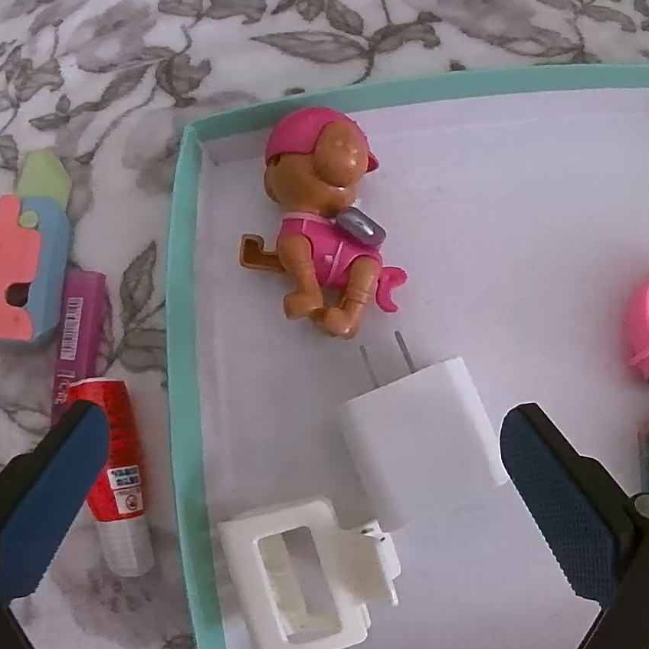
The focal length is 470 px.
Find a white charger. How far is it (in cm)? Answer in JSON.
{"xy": [422, 440], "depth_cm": 12.2}
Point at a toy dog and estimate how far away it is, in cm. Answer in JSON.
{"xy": [329, 246], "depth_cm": 15.0}
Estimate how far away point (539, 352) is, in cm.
14.8
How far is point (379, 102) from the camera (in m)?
0.17
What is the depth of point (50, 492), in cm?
7.4
